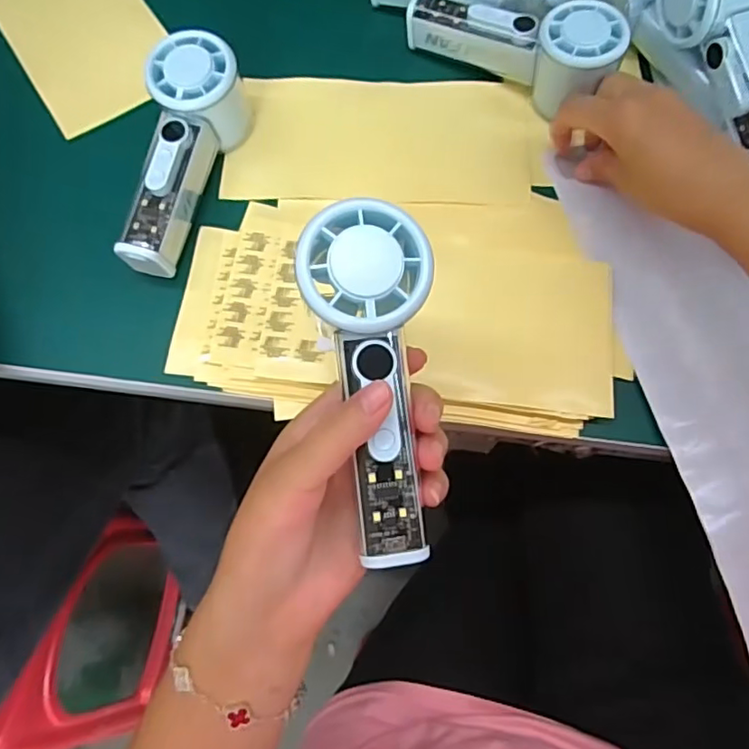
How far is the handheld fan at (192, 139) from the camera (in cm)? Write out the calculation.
Edge pixels: (209, 31), (167, 279)
Physical span ≈ 16.3 cm
Span in pixels = sqrt((209 - 167)^2 + (279 - 31)^2) = 252 px
Focal length ≈ 580 px
Distance = focal length * physical span / span in pixels = 580 * 16.3 / 252 = 37.5 cm
